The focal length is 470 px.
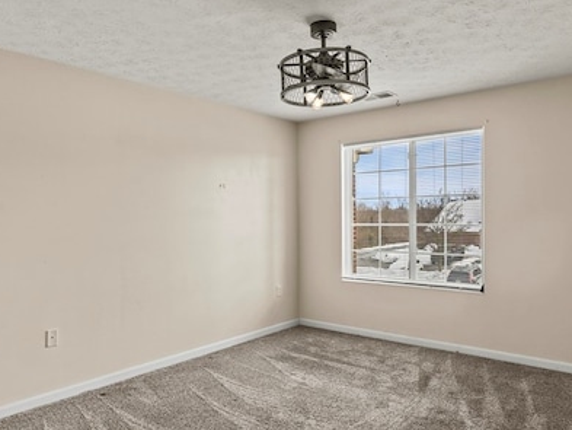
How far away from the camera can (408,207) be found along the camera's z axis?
4.77 m

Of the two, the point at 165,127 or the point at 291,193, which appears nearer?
the point at 165,127

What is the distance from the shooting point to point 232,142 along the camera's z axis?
472 cm

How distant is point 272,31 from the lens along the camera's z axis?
2780 mm

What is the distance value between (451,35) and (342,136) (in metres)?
2.30

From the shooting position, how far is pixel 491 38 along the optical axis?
288 centimetres

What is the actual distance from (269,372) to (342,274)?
162 cm

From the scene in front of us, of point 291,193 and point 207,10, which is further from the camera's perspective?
point 291,193

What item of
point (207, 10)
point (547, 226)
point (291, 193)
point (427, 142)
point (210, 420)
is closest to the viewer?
point (207, 10)

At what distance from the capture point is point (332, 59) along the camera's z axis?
251cm

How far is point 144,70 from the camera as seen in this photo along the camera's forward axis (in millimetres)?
3564

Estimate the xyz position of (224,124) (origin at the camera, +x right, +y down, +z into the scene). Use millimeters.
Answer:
(-594, -886, 4645)

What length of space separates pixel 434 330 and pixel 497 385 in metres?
1.02

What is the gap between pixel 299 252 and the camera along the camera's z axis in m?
5.51

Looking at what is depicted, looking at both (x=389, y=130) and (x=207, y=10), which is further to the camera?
(x=389, y=130)

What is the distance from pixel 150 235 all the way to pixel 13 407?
59.9 inches

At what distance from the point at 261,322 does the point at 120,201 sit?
6.72 feet

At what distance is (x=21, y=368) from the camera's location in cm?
322

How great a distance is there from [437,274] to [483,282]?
511 mm

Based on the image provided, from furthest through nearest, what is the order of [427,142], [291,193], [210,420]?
[291,193] > [427,142] > [210,420]

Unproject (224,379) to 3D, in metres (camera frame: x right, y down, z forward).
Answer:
(-0.47, 1.29, 3.70)

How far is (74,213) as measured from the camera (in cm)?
351

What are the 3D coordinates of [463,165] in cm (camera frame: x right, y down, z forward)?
(168, -47, 436)
